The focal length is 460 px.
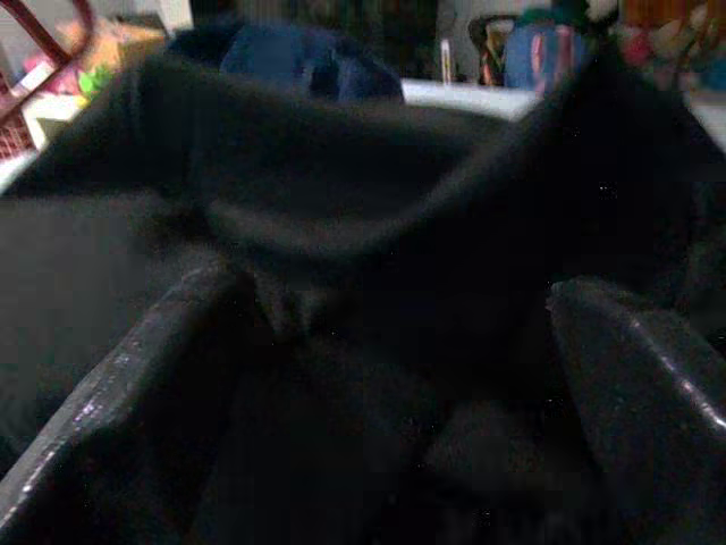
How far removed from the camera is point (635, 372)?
2.83 inches

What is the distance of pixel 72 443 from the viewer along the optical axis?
2.14 inches

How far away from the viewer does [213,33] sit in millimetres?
290

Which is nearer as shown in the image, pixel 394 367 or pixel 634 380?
pixel 634 380

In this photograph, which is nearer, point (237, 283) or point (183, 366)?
point (183, 366)

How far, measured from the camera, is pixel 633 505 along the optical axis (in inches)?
2.79

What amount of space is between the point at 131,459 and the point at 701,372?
76mm

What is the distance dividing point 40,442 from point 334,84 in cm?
25.8

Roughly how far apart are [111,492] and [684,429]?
0.246ft

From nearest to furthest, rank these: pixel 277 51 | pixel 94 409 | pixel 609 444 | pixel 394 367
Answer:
1. pixel 94 409
2. pixel 609 444
3. pixel 394 367
4. pixel 277 51

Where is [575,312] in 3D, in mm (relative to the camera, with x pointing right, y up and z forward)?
(42, -9, 89)

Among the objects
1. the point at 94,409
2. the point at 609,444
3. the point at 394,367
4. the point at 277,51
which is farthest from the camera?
the point at 277,51

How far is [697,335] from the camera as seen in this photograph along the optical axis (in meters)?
0.070

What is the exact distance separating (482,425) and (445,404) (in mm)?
10

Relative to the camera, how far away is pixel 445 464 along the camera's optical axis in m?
0.108

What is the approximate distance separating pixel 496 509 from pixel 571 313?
0.049 meters

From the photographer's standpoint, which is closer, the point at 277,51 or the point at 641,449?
the point at 641,449

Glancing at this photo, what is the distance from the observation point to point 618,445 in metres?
0.074

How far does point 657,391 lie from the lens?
0.067 meters

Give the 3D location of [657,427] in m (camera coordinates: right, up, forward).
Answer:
(0.043, -0.023, 0.066)

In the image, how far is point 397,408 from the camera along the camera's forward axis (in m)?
0.111

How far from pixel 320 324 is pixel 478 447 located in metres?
0.048

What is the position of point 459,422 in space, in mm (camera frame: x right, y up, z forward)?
(24, -38, 112)
